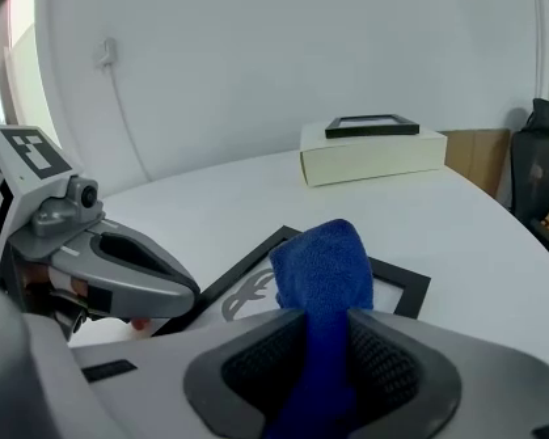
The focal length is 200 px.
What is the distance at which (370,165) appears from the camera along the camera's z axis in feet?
0.874

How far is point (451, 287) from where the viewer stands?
0.107m

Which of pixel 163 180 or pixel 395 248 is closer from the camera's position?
pixel 395 248

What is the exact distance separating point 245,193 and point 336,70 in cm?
48.0

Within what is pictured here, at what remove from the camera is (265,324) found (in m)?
0.088

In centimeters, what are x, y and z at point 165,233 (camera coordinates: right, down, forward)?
(-17.5, 2.3, 31.4)

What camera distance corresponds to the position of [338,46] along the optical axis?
1.471ft

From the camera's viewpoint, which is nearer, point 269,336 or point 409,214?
point 269,336

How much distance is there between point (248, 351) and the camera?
2.68 inches

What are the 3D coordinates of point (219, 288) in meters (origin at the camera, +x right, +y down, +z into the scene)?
(-0.049, 0.060, 0.172)

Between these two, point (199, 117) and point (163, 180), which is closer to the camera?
point (199, 117)

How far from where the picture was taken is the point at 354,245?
0.122 m

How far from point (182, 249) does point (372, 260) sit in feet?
0.757

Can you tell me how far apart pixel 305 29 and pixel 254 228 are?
1.948 feet

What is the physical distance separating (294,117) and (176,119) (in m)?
0.381

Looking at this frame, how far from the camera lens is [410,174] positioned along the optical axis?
25.7cm

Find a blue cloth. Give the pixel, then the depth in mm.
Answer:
(322, 269), 116 mm

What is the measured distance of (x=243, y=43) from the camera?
1.539 ft
